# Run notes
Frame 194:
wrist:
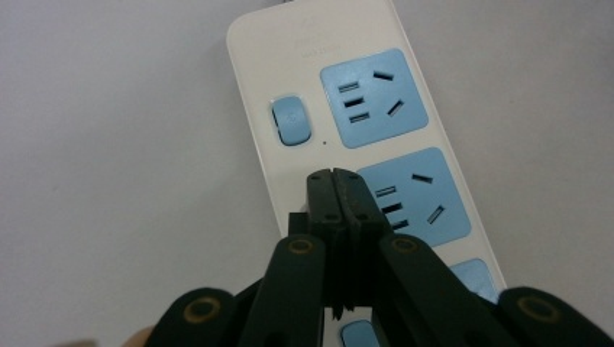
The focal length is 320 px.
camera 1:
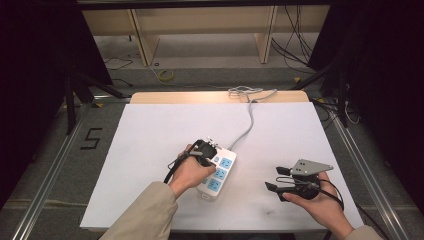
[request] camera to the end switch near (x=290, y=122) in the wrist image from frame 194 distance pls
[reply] approximately 120 mm
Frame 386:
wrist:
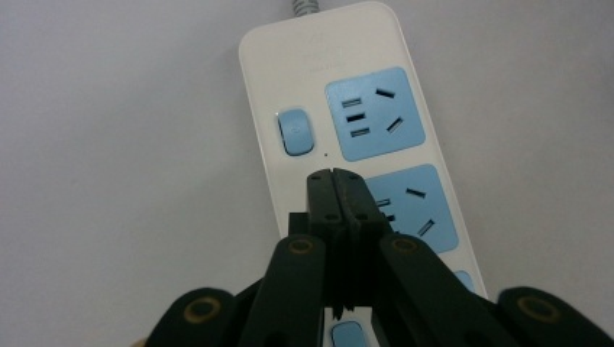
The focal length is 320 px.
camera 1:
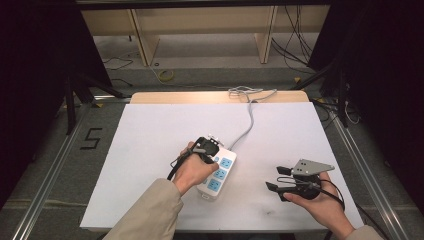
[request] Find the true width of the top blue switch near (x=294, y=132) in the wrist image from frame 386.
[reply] approximately 12 mm
